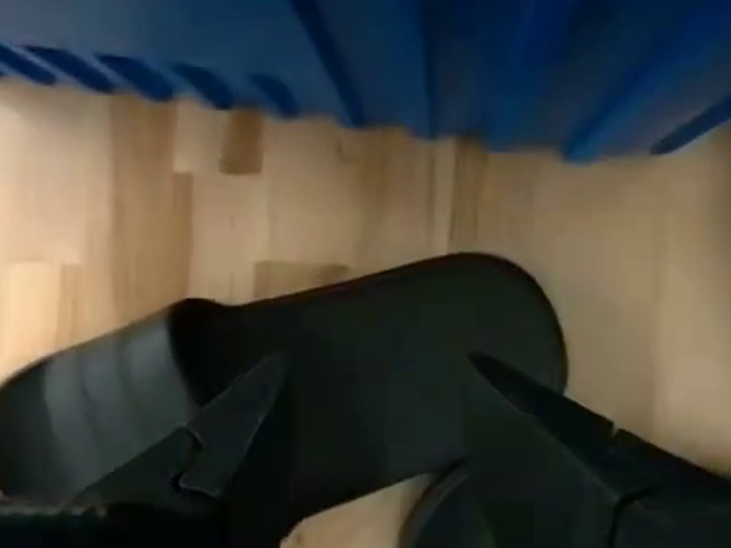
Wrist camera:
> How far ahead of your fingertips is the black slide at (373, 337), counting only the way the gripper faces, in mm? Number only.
124
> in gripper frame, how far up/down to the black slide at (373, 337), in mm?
49 down
